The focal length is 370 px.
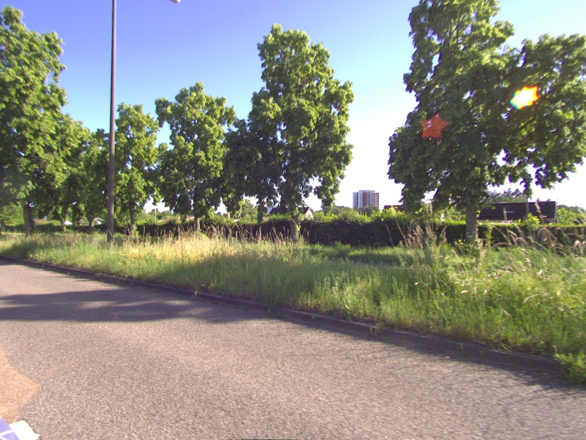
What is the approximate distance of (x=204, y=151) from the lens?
32.3 m

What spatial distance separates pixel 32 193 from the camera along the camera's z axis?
2098 centimetres

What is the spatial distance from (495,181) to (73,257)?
18759mm

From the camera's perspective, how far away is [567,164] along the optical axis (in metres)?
16.4

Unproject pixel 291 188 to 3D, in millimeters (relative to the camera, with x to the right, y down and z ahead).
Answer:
(-143, -2091, 24766)

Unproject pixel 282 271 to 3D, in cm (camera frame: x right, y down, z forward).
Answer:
(-20, 97, 705)

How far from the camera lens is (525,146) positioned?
812 inches

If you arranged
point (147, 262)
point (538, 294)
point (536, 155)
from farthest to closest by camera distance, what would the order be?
point (536, 155), point (147, 262), point (538, 294)

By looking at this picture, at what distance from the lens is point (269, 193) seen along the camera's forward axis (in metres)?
24.5

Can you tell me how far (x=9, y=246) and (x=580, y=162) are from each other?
1068 inches

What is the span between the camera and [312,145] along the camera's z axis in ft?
98.0

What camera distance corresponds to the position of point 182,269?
8721 mm

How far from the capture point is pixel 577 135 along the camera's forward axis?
52.0 feet

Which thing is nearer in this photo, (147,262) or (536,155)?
(147,262)

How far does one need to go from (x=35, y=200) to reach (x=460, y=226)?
25811mm

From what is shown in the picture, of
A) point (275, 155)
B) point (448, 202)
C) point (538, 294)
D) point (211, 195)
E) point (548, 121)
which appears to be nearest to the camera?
point (538, 294)

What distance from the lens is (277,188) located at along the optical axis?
26799 mm

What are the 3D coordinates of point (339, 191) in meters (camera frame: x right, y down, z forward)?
(3.42, -2.04, 27.80)

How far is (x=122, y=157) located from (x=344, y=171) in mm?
26224

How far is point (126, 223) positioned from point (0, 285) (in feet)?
176

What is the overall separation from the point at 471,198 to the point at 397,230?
6.98m

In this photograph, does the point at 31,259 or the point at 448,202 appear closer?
the point at 31,259
